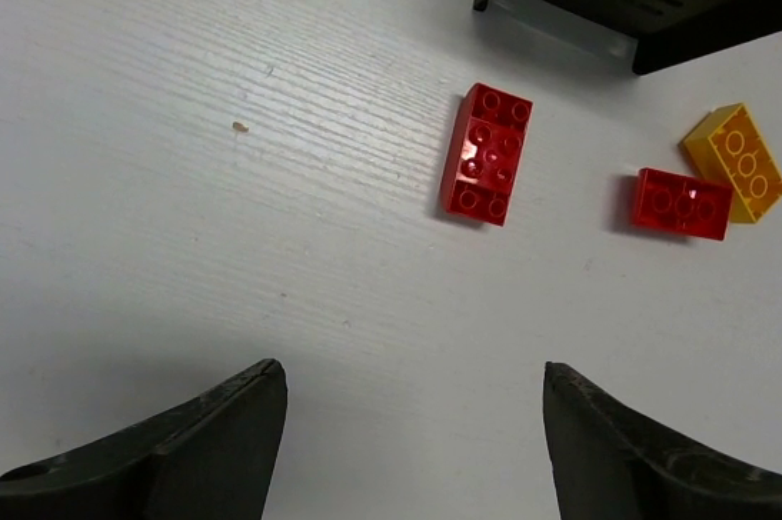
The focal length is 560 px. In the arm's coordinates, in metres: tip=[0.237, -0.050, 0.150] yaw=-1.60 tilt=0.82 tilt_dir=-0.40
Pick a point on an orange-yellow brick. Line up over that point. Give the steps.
Orange-yellow brick: at (726, 149)
Spot straight below the gripper: (322, 309)
Gap right in the image ≈ 0.226 m
Gap up in the image ≈ 0.085 m
Image right, in the arm's axes = (cos(yaw), sin(yaw)) = (cos(-1.60), sin(-1.60)) = (-0.029, -1.000)
Image up, in the arm's axes = (-sin(yaw), cos(yaw)) = (1.000, -0.029)
Move = gap right × image right + gap up × image up = 0.226 × (-0.029, -1.000) + 0.085 × (1.000, -0.029) = (0.078, -0.228) m
Goal = tip + move = (0.237, -0.050) + (0.078, -0.228) = (0.315, -0.278) m
Length of the move = √(0.078² + (-0.228)²) = 0.241 m
Lined up before moving (within 0.02 m)? 0.241 ≥ 0.02, so no
